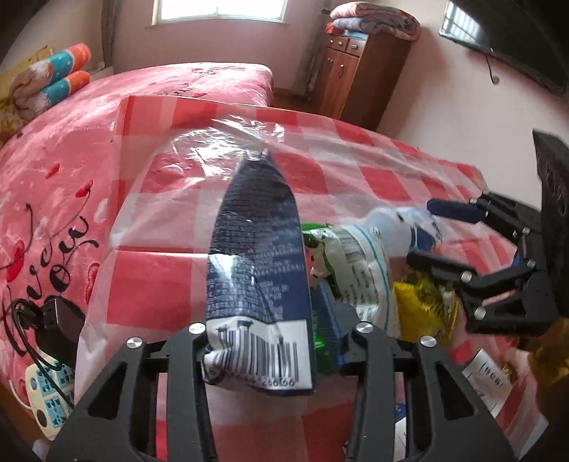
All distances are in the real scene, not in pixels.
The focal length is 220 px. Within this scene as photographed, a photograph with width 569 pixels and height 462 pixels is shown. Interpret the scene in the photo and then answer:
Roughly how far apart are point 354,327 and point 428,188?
26.9 cm

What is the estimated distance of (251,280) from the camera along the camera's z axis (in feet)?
0.261

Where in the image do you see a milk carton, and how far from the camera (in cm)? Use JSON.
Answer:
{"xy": [256, 270], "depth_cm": 8.2}

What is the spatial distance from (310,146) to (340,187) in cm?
7.2

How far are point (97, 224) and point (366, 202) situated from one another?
0.356 meters

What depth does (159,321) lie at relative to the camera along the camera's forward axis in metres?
0.103

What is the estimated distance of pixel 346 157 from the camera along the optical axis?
243mm

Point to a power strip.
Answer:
(46, 395)

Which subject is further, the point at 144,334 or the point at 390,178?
the point at 390,178

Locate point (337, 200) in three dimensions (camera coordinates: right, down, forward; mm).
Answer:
(51, -29, 193)

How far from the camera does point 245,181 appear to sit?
0.324ft

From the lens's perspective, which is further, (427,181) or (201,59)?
(201,59)

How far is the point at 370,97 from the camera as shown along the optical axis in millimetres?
1153

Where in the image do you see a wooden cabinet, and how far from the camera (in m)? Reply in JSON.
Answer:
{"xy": [356, 71], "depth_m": 1.014}

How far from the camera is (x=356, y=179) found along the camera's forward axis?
0.722 ft

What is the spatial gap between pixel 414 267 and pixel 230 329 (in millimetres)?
132

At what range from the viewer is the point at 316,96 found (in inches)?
69.65

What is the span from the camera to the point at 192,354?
6.3 centimetres

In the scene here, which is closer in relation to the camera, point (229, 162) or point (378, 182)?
point (229, 162)

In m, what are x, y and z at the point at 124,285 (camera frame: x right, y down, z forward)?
(-0.099, 0.034, 0.108)
